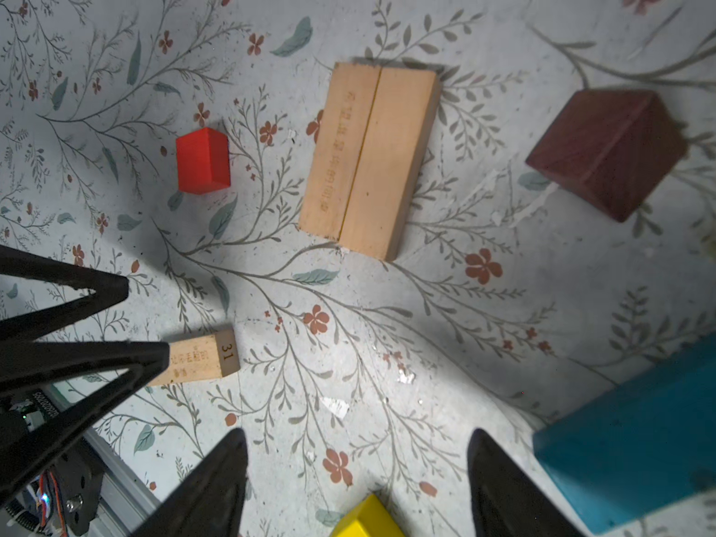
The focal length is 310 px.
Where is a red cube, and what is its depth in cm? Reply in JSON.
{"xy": [203, 150], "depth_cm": 18.0}
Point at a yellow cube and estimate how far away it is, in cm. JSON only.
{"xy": [366, 531], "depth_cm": 13.9}
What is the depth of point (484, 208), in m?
0.13
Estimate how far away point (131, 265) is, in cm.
23.8
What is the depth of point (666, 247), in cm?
10.7
